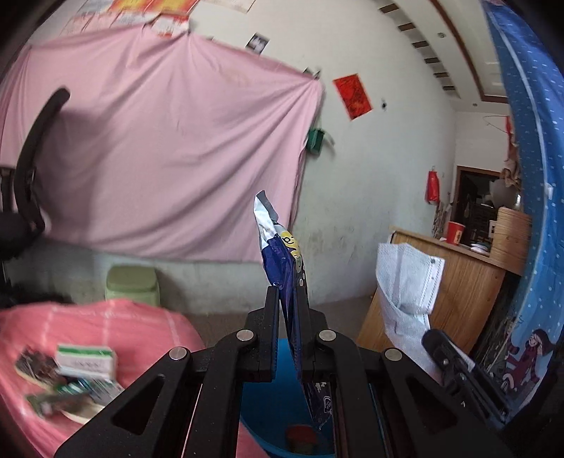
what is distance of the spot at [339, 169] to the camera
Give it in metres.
Approx. 1.331 metres.

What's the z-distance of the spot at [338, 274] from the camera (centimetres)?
Approx. 158.7 centimetres.

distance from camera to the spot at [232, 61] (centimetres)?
Approx. 78.7 centimetres.

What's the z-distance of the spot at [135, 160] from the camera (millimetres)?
Approx. 719 millimetres.

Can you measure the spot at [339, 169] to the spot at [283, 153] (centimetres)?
Approx. 46.3 centimetres.

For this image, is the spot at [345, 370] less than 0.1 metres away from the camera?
Yes.

